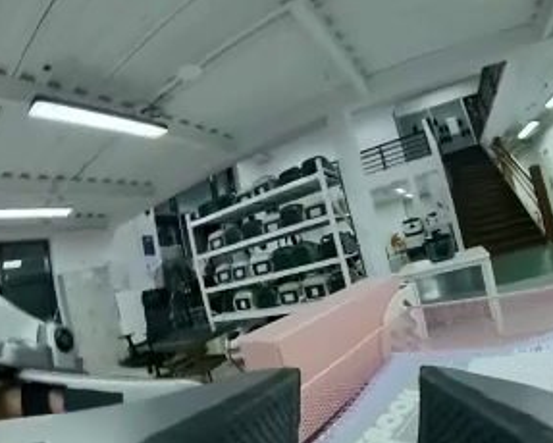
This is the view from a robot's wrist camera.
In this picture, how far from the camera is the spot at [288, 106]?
Approximately 3.39 metres
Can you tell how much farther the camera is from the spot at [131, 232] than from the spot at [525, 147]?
Approximately 2.02 metres
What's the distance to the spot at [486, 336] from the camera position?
Approximately 0.24 metres
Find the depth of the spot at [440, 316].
Approximately 0.30 metres
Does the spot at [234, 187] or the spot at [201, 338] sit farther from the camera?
The spot at [234, 187]
